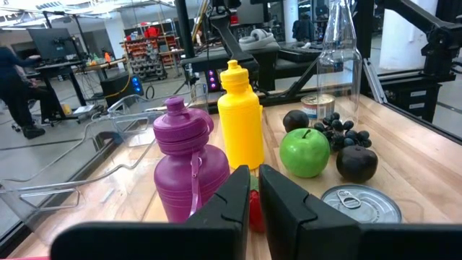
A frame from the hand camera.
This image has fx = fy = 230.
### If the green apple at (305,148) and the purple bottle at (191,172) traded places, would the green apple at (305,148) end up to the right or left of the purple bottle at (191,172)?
Left

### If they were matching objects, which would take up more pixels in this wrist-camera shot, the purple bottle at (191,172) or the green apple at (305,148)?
The purple bottle

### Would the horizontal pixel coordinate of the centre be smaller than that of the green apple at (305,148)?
Yes

